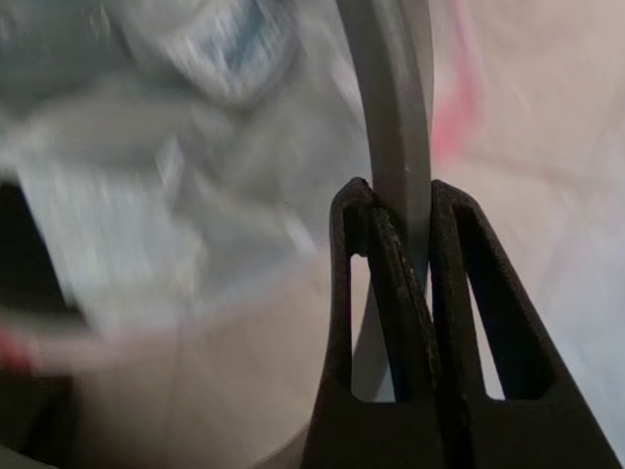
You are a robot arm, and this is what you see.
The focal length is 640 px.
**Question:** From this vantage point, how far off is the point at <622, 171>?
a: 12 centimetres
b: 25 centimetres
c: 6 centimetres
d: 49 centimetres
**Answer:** d

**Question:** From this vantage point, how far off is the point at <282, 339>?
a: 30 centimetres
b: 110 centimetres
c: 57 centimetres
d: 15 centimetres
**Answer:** c

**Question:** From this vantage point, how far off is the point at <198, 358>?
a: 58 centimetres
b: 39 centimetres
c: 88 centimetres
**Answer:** a

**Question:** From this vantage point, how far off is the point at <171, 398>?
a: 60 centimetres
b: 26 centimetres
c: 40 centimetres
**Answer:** a

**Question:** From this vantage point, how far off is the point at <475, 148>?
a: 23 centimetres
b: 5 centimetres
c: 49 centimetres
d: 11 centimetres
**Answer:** c

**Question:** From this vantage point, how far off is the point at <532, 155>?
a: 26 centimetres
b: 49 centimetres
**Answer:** b

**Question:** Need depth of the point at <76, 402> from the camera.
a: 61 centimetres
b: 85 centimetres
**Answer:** a

